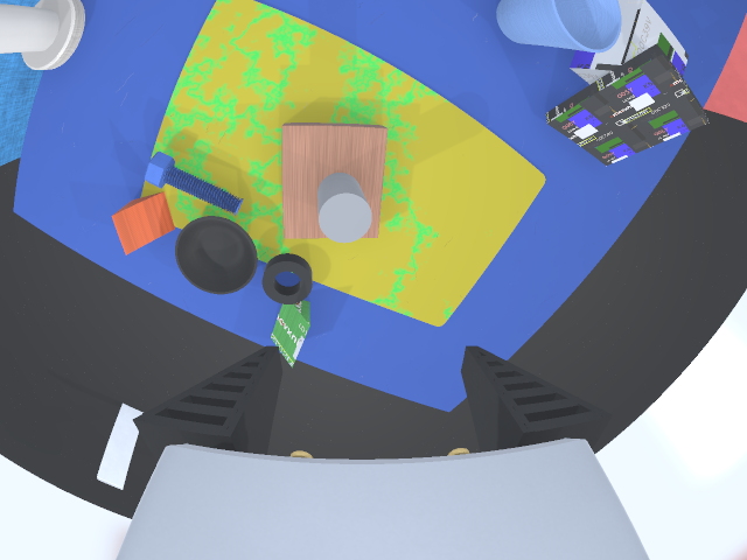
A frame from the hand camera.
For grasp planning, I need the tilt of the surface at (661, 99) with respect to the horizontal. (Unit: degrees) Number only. 51
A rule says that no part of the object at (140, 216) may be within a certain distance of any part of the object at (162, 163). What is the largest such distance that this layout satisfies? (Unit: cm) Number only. 1.5
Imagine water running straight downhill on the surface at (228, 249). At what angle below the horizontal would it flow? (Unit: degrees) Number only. 0
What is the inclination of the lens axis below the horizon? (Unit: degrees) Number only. 57
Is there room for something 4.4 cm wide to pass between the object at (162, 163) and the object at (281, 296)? Yes
